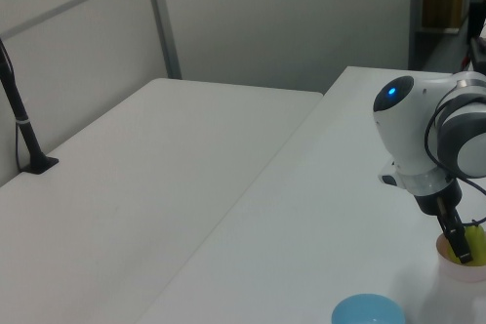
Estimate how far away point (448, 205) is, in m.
0.96
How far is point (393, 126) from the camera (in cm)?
85.8
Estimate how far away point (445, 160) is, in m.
0.81
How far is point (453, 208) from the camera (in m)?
0.97
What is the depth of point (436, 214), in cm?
97.5
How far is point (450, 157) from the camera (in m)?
0.80
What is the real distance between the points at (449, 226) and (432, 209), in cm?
4.1
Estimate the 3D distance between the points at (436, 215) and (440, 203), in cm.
2.7
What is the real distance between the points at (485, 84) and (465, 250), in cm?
27.9
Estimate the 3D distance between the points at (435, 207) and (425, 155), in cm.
10.8
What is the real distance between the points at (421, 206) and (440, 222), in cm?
5.2
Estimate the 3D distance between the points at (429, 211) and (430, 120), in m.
0.17
